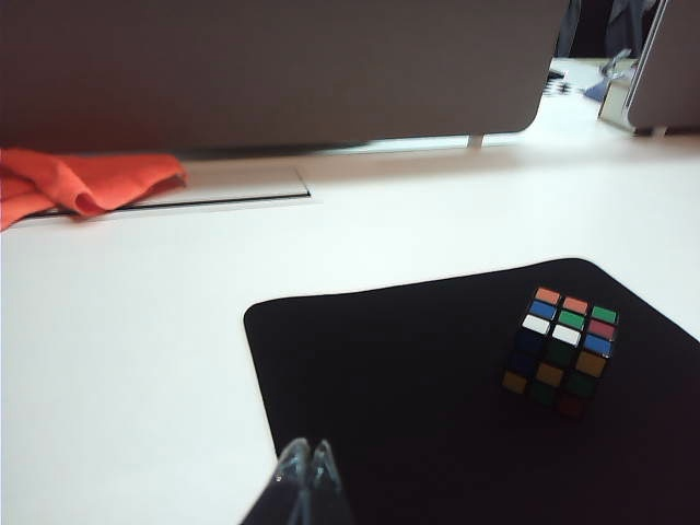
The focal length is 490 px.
> Give me the depth of point x=511, y=265. In inches, please. Digits only.
20.2
> Find a cube and give the pixel. Not visible? Then just say "NOT_FOUND".
x=562, y=349
> Find the distance between point x=606, y=479 and the camera. In inches, please. Digits only.
11.9
